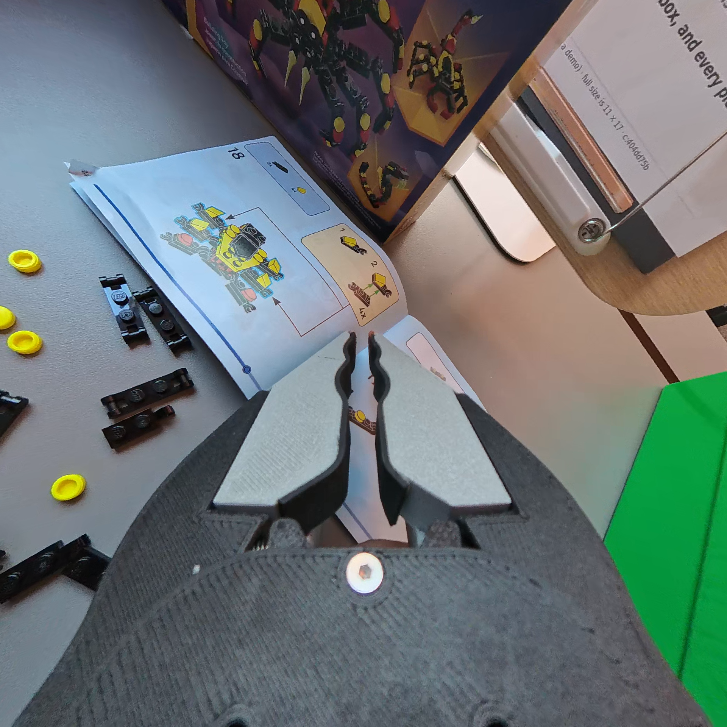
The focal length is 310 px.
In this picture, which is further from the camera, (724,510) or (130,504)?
(724,510)

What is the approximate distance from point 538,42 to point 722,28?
10.8 cm

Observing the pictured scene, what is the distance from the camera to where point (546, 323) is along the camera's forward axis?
0.239 meters

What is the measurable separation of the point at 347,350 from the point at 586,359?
0.228m

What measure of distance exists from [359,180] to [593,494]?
0.829ft

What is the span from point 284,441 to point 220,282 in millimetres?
82

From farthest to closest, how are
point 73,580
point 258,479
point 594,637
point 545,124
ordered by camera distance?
point 545,124 → point 73,580 → point 258,479 → point 594,637

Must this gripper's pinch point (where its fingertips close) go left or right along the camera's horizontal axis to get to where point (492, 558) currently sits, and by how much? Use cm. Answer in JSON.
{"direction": "right", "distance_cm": 2.2}

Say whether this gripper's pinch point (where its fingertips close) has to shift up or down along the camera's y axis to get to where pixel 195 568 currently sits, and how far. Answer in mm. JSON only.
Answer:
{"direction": "down", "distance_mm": 50}

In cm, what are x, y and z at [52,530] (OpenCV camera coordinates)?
(-10.1, 5.4, 9.9)

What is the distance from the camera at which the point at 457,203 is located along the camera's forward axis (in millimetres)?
233

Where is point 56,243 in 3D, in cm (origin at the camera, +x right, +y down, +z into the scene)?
(-12.1, -4.7, 12.0)

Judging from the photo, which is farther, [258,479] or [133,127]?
[133,127]

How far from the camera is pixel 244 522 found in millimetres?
61

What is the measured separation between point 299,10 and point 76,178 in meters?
0.115

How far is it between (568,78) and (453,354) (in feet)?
0.479

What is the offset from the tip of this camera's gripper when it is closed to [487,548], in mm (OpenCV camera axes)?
(24, 48, -96)

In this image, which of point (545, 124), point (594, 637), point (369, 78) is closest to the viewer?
point (594, 637)

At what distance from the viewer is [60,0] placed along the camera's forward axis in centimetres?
14.5

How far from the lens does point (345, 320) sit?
14.7cm

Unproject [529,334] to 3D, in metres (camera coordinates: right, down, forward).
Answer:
(0.123, -0.022, 0.227)

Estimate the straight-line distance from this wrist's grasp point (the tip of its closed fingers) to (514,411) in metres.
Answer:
0.119

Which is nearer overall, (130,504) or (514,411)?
(130,504)

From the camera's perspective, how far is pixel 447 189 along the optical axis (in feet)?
0.760

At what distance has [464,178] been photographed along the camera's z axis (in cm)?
23.8

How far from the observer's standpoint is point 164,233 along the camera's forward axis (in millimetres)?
128

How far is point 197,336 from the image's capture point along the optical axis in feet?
0.435
